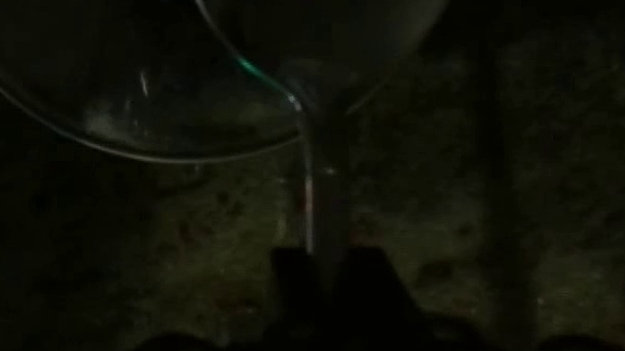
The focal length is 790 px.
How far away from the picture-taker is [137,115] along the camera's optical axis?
0.887ft

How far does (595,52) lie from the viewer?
28.9 centimetres

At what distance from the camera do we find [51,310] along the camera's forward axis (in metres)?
0.273

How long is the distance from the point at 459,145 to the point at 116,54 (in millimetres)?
123

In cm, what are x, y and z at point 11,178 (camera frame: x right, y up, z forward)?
(-10.8, -0.1, 27.2)

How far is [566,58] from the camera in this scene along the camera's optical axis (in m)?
0.288

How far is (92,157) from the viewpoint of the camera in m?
0.275

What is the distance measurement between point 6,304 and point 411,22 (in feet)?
0.591

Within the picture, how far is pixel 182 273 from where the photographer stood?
0.277m

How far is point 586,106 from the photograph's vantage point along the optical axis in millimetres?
288

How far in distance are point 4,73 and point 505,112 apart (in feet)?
0.560

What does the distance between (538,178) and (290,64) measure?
0.141 meters

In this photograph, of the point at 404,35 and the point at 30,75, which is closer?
the point at 404,35

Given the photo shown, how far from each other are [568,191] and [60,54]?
7.14 inches

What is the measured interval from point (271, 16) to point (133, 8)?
0.390 ft

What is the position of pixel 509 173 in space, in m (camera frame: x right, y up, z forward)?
(0.066, 0.000, 0.286)

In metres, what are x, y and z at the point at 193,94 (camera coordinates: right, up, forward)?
(-0.042, 0.028, 0.276)

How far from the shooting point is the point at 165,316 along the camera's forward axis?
0.277 m

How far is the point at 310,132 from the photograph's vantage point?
176 mm

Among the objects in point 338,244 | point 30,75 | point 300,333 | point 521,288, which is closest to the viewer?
point 300,333

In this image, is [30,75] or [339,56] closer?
[339,56]

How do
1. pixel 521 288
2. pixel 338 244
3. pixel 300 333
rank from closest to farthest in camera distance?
pixel 300 333 < pixel 338 244 < pixel 521 288
